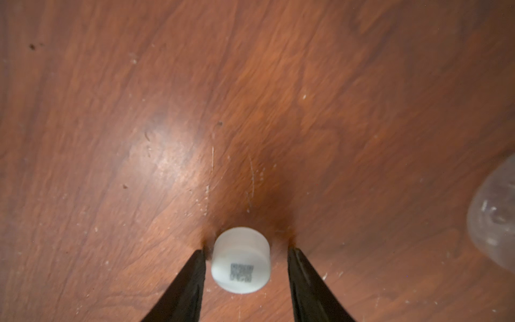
1. how wide the white cap is, in cm? Round it. Format: JSON
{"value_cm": 3}
2. Report the depth value at the white cap. In cm, please. Round it. Format: JSON
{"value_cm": 8}
